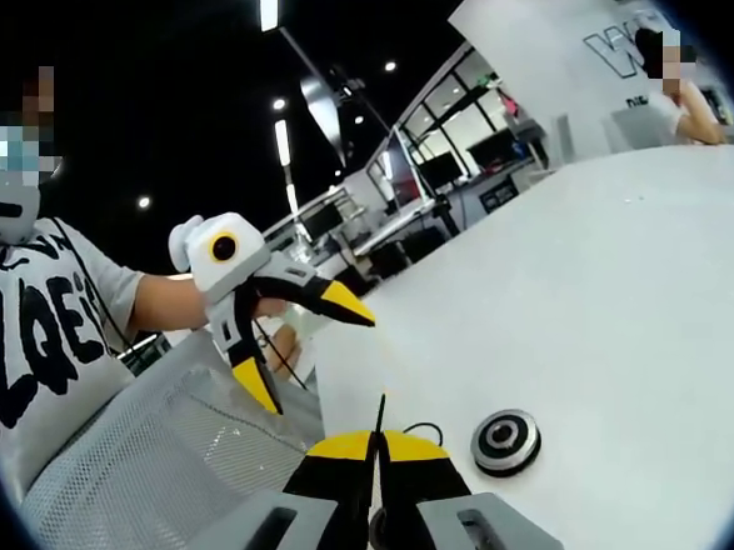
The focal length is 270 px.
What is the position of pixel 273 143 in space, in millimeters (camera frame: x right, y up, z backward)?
(-1172, 1656, -2840)

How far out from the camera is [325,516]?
0.134 ft

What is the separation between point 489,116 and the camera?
7.989 feet

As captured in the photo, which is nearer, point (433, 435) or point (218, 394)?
point (433, 435)

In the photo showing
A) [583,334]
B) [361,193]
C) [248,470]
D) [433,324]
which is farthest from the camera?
[361,193]

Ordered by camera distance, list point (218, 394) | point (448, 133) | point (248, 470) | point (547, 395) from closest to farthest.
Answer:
1. point (547, 395)
2. point (248, 470)
3. point (218, 394)
4. point (448, 133)

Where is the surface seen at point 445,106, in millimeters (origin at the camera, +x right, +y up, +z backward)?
(1009, 2279, -2889)

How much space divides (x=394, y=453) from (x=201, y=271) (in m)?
0.21

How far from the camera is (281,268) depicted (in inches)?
9.54

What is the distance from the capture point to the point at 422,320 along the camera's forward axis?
35.2cm

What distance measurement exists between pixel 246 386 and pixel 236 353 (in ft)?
0.10

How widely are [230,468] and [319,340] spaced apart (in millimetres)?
363

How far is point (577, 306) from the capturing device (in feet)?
0.61

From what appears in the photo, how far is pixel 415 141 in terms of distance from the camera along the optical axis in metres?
3.68

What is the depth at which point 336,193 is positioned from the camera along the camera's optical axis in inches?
169.68

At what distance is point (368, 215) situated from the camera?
431.8cm

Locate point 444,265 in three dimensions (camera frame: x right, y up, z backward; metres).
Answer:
(0.153, 0.020, -0.506)

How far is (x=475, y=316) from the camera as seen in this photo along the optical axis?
28.2 cm

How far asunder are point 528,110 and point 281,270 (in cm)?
222.2

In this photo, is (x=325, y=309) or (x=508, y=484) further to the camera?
(x=325, y=309)

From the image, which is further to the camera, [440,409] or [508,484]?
[440,409]

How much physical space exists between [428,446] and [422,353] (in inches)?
8.22

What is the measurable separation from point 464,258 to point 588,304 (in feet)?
1.01
